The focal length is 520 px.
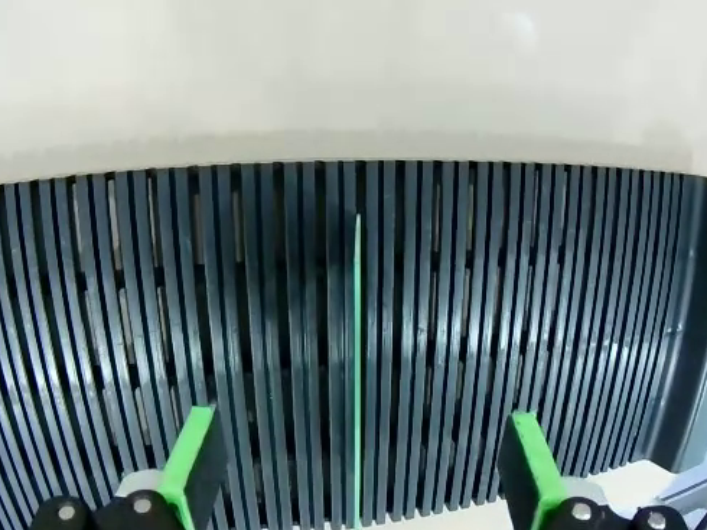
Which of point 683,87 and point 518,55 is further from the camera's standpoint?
point 683,87

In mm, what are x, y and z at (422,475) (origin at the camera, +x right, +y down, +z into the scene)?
(34, 105, 243)

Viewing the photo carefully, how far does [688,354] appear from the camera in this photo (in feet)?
0.819

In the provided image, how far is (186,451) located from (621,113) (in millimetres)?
254

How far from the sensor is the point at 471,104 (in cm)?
22.3

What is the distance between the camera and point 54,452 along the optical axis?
7.86 inches

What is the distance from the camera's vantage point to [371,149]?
21.9 cm

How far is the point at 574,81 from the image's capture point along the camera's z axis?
0.757 ft

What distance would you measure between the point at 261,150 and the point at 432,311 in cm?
9.9

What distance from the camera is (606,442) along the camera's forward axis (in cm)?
26.2

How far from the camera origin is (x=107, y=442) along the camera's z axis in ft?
0.656

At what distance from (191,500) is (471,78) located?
7.89 inches

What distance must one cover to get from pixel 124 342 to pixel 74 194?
6.3 centimetres

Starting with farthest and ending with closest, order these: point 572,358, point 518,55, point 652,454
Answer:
point 652,454 → point 572,358 → point 518,55

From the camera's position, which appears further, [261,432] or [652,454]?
[652,454]

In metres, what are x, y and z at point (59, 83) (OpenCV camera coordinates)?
(-0.122, -0.076, 0.182)

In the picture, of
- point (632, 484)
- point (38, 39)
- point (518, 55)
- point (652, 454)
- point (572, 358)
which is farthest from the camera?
point (632, 484)

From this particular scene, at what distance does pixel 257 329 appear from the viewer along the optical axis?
20.3 cm

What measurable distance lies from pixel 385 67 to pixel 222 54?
6.9cm

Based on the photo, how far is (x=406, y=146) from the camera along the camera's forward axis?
221 mm

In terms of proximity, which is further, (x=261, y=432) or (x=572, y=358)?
(x=572, y=358)

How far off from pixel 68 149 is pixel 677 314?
1.038ft

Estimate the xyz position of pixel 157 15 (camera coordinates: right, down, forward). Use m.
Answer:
(-0.080, -0.103, 0.185)
